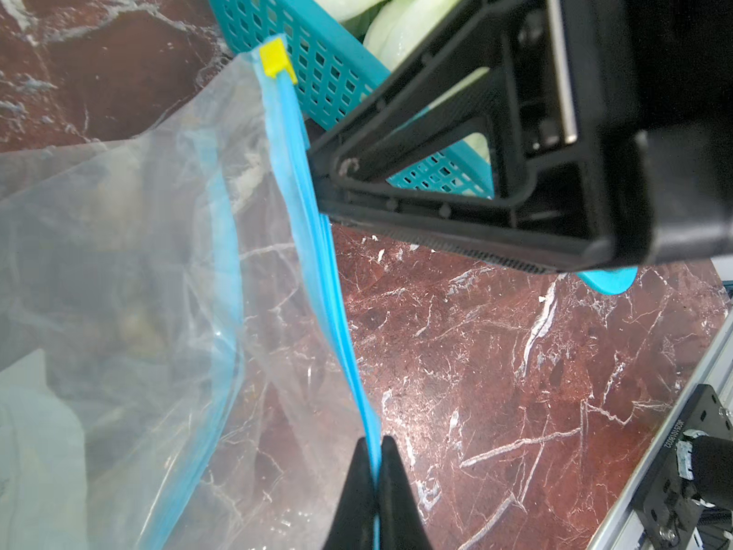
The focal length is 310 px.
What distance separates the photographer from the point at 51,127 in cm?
18.9

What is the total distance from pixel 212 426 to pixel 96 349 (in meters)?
0.077

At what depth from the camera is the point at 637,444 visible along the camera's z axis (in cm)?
32.2

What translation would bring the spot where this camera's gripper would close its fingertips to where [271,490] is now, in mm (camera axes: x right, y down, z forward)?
(-63, 78, 102)

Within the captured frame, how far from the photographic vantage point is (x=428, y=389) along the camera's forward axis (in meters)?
0.248

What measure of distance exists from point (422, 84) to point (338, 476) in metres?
0.224

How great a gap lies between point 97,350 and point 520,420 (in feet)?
1.044

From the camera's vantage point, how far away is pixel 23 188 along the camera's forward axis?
0.180 metres

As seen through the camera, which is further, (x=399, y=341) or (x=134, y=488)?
(x=399, y=341)

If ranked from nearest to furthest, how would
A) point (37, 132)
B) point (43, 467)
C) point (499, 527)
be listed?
point (43, 467), point (37, 132), point (499, 527)

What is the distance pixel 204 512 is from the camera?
183 mm

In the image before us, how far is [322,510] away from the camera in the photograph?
20.5 cm

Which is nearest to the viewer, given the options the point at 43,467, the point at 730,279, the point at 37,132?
the point at 43,467

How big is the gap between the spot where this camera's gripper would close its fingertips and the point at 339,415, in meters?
0.133

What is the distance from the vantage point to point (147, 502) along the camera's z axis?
0.573 feet

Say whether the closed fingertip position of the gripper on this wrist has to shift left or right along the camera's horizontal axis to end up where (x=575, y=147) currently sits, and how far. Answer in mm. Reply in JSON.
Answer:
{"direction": "right", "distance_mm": 37}

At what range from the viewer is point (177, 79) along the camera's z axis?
0.721ft

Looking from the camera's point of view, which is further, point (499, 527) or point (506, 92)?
point (499, 527)

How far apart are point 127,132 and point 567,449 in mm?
431

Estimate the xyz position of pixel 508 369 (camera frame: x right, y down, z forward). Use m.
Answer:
(0.131, 0.081, 0.279)

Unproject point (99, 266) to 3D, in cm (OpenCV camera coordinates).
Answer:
(-15.7, -0.5, 18.6)

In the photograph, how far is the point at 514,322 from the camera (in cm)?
29.1

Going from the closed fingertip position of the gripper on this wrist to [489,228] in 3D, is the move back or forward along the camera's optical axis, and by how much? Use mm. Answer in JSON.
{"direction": "back", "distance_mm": 29}

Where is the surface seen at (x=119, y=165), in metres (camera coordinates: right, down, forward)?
(-0.155, -0.065, 0.198)

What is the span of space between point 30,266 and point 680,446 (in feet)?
1.901

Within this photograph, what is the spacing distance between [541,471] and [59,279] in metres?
0.380

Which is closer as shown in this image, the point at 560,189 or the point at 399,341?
the point at 560,189
